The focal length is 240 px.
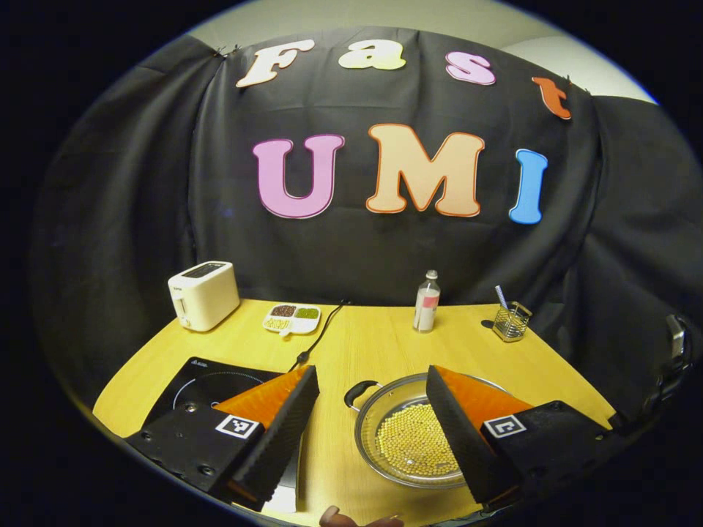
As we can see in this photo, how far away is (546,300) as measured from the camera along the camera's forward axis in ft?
2.350

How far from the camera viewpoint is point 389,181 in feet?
2.034

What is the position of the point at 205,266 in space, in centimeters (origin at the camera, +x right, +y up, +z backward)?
(-45.5, -0.7, -62.7)

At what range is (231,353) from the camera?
469 millimetres

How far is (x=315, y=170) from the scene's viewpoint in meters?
0.646

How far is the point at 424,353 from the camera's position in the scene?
49.7cm

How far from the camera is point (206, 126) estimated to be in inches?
24.39

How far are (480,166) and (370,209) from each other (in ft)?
1.233

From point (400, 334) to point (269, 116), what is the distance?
0.872 metres

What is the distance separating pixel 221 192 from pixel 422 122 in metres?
0.706

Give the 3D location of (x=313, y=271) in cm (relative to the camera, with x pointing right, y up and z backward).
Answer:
(-12.6, -3.1, -75.5)

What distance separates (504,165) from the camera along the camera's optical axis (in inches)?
22.22

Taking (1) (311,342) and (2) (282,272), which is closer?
(1) (311,342)

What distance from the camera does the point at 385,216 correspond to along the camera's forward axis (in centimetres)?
66.9

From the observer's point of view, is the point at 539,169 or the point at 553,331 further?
the point at 553,331

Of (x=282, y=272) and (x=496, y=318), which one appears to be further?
(x=282, y=272)

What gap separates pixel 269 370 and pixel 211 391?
152 millimetres

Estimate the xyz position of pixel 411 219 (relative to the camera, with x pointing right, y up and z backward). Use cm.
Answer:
(17.4, 14.9, -66.3)

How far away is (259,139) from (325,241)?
45.8cm

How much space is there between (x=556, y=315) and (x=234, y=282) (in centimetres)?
127.4

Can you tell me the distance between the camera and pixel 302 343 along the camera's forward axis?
1.757 feet
